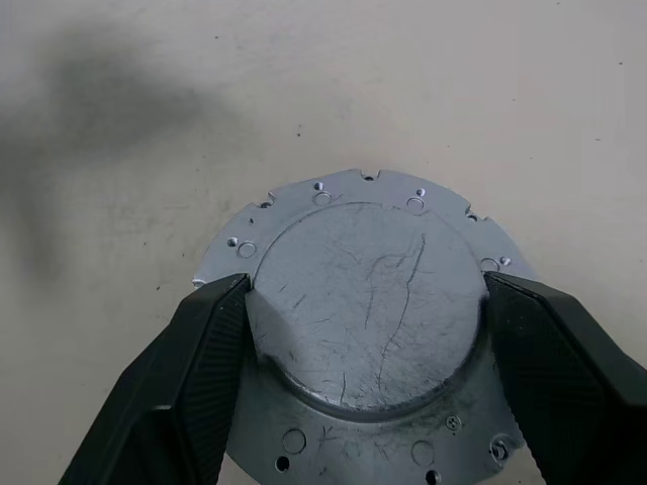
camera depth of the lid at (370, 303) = 94 millimeters
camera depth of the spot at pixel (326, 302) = 94 millimeters
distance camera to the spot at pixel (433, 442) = 81 millimeters
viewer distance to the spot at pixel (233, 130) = 169 millimeters
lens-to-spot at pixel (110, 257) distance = 140 millimeters
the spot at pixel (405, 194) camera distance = 112 millimeters
